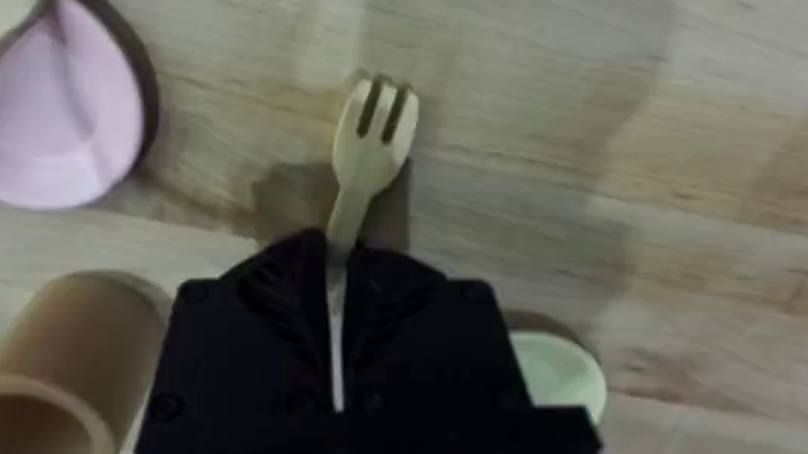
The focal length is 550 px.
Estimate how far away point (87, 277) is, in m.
0.217
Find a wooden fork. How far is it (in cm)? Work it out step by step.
Pixel: (380, 117)
Opposite edges: (334, 162), (393, 180)
Span in the image = √((393 - 334)² + (180 - 162)²) = 62 px
Physical span ≈ 2.2 cm
Distance from the camera = focal length · physical span / span in the image = 550 · 2.2 / 62 = 19.5 cm
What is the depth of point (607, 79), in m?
0.181
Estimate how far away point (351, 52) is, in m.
0.178
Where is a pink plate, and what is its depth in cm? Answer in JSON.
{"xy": [44, 147], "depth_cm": 19.0}
